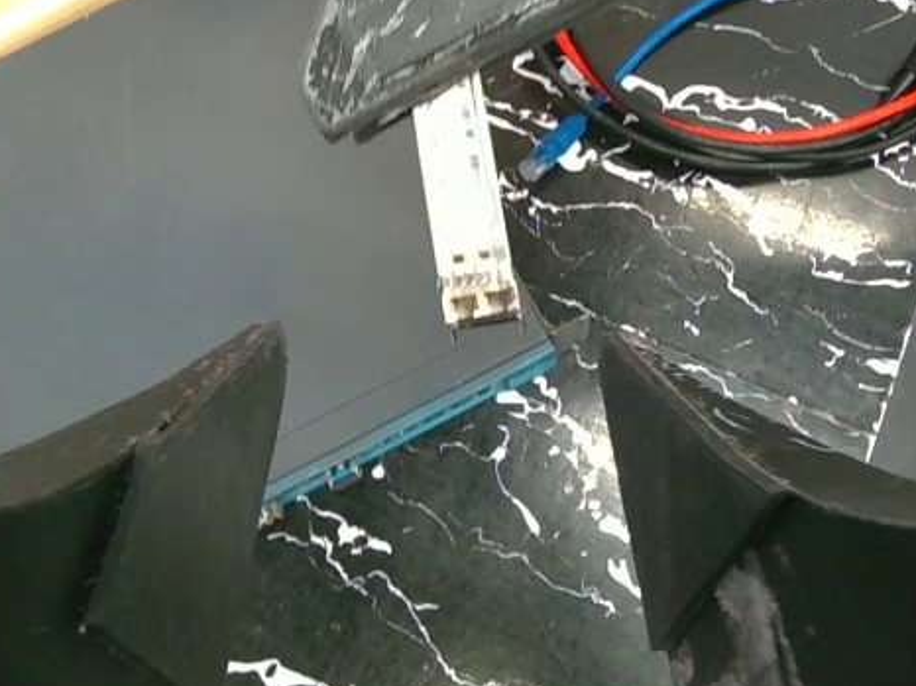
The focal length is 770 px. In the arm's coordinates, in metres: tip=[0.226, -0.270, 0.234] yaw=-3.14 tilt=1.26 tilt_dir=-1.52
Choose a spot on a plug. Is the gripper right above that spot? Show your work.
Plug: pixel (462, 213)
Spot straight below the gripper: (517, 473)
Error right in the picture: about 0.007 m (measured in the arm's xy plane; from this camera angle, the point appears left of the landing spot)
Error up in the picture: about 0.020 m
Picture right, in the arm's axes = (cos(yaw), sin(yaw)) = (cos(-3.14), sin(-3.14)) = (-1.000, -0.002)
Picture up, in the arm's axes = (-sin(yaw), cos(yaw)) = (0.002, -1.000)
Move = error right * picture right + error up * picture up = 0.007 * (-1.000, -0.002) + 0.020 * (0.002, -1.000) = (-0.007, -0.020) m
Goal = tip + move = (0.226, -0.270) + (-0.007, -0.020) = (0.219, -0.290) m
Distance to move = sqrt((-0.007)^2 + (-0.020)^2) = 0.021 m
Lined up (within 0.02 m)? 0.021 >= 0.02, so no
